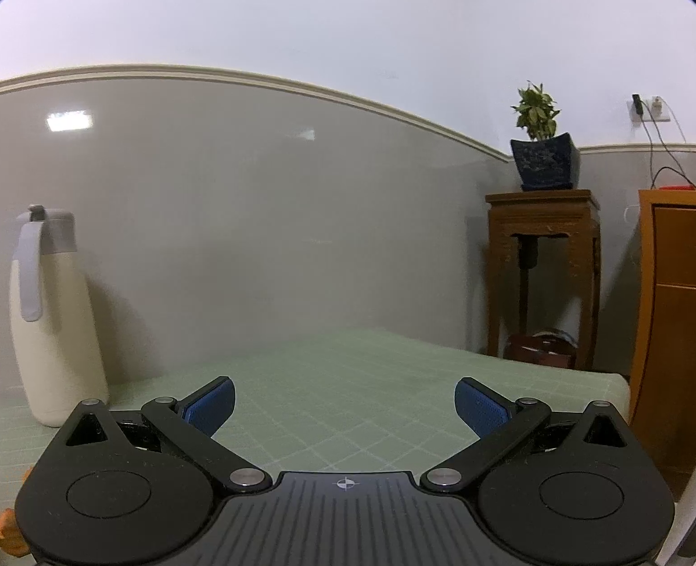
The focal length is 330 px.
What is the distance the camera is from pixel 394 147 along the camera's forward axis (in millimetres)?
796

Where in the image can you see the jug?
[49, 321]

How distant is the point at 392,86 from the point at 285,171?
0.448 metres

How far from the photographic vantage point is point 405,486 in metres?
0.053

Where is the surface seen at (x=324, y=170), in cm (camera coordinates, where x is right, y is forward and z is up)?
(-4.8, 67.7, 23.6)

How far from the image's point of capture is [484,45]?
1123 mm

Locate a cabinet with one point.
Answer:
(674, 348)

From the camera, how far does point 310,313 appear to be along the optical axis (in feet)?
2.178

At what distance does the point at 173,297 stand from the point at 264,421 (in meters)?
0.285

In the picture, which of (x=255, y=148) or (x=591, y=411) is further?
(x=255, y=148)

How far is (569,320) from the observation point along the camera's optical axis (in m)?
1.049

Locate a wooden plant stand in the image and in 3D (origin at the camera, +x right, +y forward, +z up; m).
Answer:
[584,269], at (0.622, 0.725, 0.043)

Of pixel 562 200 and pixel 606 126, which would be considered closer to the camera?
pixel 562 200

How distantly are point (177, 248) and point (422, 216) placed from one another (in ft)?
1.992

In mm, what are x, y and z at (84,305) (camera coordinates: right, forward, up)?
(-332, 328, -24)

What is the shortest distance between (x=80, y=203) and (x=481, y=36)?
5.189 ft

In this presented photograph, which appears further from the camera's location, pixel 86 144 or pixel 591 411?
pixel 86 144

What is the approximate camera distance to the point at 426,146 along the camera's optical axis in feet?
2.856

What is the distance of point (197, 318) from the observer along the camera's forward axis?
1.734ft

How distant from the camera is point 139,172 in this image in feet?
1.504
